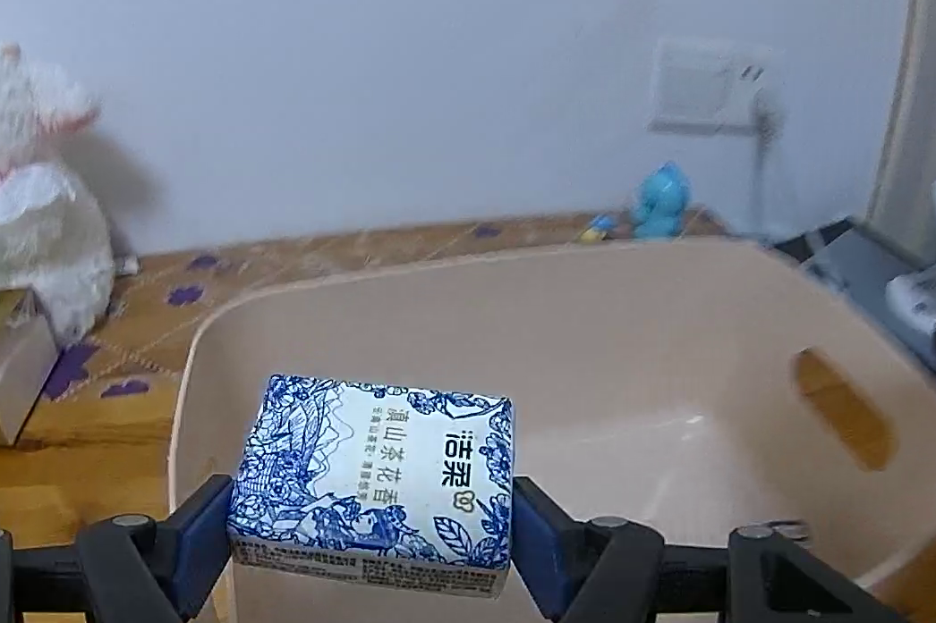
In this photo, the way the beige bin at [651, 370] must go, left or right, to reach the small white box at [359, 483] is left.
The depth of the beige bin at [651, 370] relative to the small white box at [359, 483], from the camera's perspective: farther.
The beige bin at [651, 370] is the target; the vertical direction the small white box at [359, 483] needs to travel in the image is up.
